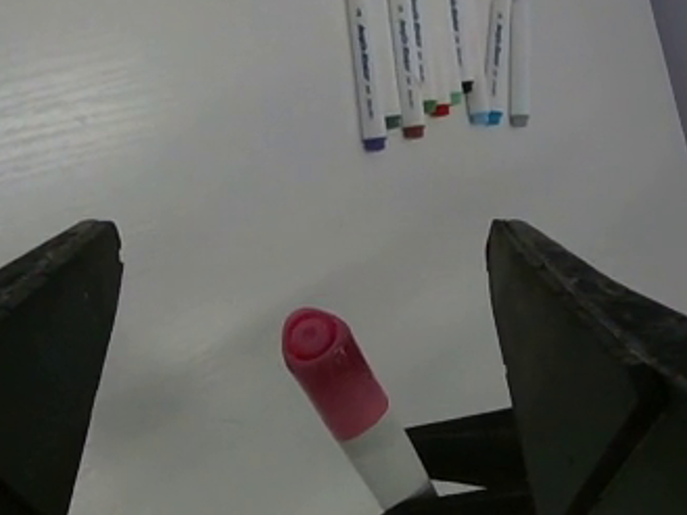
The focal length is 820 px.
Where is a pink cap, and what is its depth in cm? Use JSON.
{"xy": [320, 351], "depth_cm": 13.9}
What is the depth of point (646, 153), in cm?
70.5
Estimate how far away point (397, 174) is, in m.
0.476
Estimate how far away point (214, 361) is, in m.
0.370
